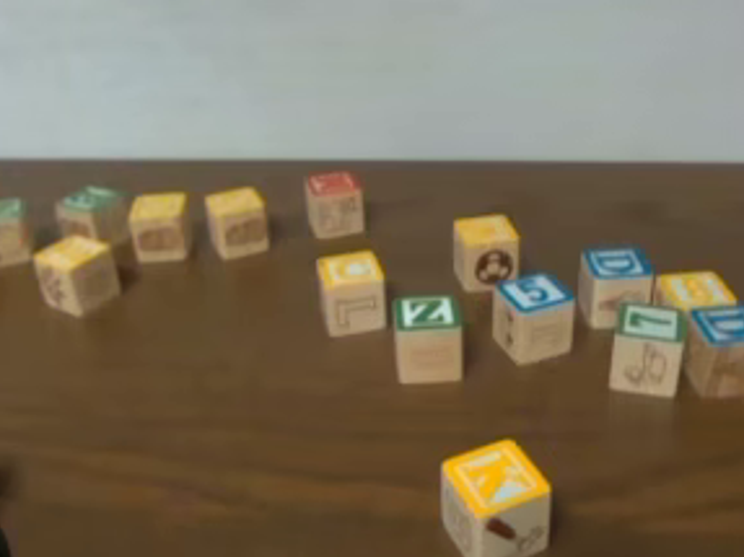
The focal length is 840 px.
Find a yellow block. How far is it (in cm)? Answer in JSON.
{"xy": [493, 472], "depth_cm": 30.2}
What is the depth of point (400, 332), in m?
0.38
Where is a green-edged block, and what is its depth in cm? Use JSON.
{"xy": [418, 312], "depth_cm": 39.3}
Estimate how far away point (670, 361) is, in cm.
37.4
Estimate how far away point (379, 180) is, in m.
0.60
